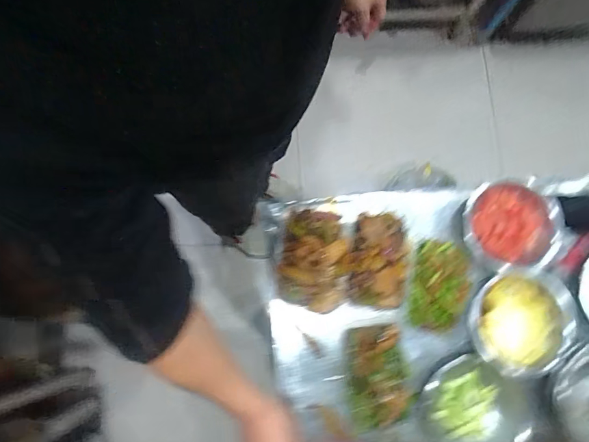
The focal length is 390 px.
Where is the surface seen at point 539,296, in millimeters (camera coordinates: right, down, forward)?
(396, 122, 630)

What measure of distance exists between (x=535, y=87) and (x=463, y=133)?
0.339 m

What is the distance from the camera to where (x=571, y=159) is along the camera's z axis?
5.085 feet

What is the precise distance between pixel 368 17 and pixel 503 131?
1196 mm

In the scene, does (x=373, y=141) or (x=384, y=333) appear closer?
(x=384, y=333)

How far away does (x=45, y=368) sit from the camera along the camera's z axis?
1.273 metres

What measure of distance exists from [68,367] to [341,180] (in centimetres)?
114.3

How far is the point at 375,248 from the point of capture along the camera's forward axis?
0.613 m

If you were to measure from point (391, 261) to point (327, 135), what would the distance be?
1.033 meters

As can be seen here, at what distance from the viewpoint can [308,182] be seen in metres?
1.467

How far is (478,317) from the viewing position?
1.989 ft

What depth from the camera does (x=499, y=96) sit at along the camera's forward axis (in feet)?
5.263

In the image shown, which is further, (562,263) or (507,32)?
(507,32)

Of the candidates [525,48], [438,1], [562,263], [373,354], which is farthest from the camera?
[525,48]

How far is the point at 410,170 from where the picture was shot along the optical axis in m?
1.205

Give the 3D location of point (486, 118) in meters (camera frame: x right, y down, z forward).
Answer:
(0.792, -0.422, 1.612)

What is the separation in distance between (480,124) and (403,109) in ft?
1.044

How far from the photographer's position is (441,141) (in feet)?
5.401

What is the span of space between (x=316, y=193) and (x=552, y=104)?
1.050 m

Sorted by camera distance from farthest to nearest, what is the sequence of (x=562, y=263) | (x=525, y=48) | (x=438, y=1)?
1. (x=525, y=48)
2. (x=438, y=1)
3. (x=562, y=263)

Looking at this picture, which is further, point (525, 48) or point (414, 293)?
point (525, 48)

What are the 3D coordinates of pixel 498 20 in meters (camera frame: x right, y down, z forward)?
(0.777, -0.762, 1.488)

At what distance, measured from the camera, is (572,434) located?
563 millimetres
